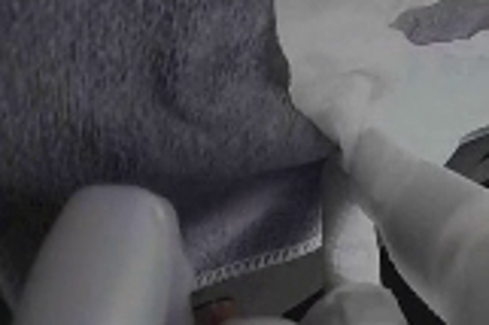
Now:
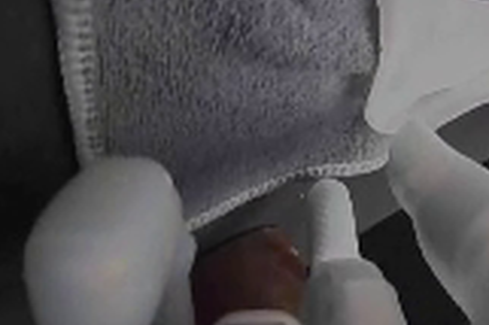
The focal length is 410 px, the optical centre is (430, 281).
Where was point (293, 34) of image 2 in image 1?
[187, 154]
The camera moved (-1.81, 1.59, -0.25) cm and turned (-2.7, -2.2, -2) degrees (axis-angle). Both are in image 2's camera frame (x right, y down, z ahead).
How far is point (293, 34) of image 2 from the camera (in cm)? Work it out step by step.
In image 1: (187, 154)
Lens distortion: too large to triangulate
Estimated depth: about 8.4 cm
